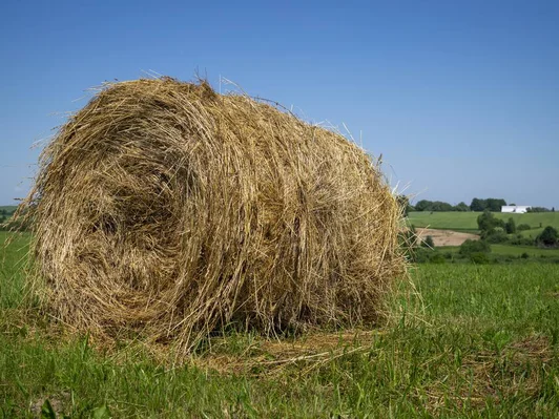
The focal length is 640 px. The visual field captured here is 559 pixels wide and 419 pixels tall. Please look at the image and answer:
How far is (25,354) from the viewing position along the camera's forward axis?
15.7ft

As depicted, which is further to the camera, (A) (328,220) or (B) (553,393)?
(A) (328,220)

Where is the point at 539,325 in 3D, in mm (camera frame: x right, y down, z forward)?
(2464, 1095, 6019)

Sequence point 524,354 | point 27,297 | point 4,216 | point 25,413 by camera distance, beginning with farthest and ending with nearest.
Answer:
1. point 4,216
2. point 27,297
3. point 524,354
4. point 25,413

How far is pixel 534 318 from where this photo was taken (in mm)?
6542

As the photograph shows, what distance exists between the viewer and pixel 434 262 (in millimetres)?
19125

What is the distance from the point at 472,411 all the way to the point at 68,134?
15.0ft

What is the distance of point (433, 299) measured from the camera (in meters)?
8.02

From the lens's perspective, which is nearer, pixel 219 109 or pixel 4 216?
pixel 219 109

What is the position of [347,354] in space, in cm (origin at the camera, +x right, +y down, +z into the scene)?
(49, 105, 460)

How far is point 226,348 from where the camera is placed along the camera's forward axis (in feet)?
17.3

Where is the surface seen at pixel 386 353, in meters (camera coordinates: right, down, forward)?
(0.76, 1.02, 4.50)

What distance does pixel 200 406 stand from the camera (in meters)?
3.70

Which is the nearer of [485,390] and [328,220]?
[485,390]

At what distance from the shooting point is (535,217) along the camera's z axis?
42.8m

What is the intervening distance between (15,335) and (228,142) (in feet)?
8.88

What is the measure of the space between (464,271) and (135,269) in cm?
870

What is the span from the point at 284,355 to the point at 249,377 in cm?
50

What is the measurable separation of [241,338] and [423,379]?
1.76m

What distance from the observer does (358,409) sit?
12.1ft

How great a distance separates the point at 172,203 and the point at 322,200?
1.33 meters

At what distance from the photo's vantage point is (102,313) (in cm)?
581

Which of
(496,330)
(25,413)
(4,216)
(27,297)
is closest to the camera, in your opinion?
(25,413)
